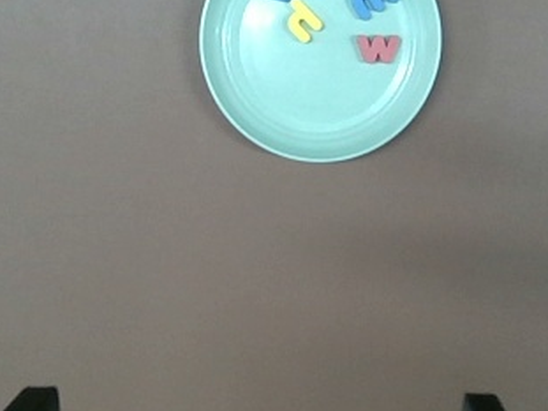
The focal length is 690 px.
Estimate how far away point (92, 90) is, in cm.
59.2
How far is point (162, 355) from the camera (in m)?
0.64
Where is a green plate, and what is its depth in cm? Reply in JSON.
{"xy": [325, 99], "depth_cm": 59.0}
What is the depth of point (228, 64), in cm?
57.7
